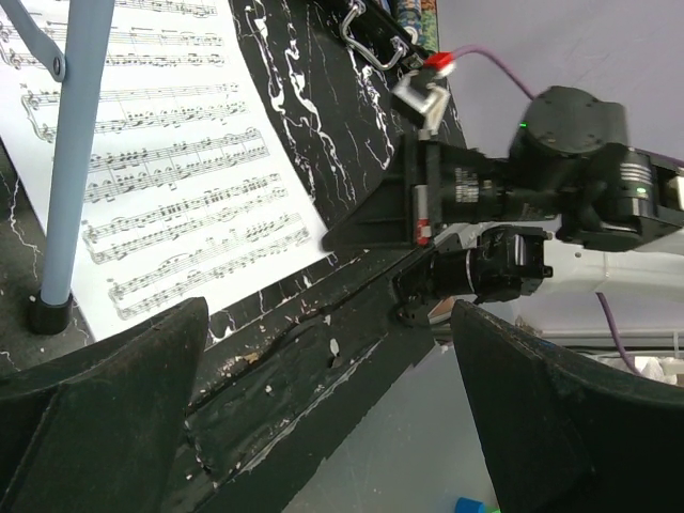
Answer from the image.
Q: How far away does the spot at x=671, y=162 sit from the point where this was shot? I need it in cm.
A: Around 32.3 centimeters.
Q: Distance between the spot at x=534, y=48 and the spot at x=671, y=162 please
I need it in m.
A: The distance is about 0.422 meters.
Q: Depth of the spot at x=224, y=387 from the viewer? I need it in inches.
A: 13.1 inches or so.
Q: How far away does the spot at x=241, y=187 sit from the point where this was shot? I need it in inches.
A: Around 14.3 inches.
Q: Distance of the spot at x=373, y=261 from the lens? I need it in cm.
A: 50.2 centimeters from the camera.
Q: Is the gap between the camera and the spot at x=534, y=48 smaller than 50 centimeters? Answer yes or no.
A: No
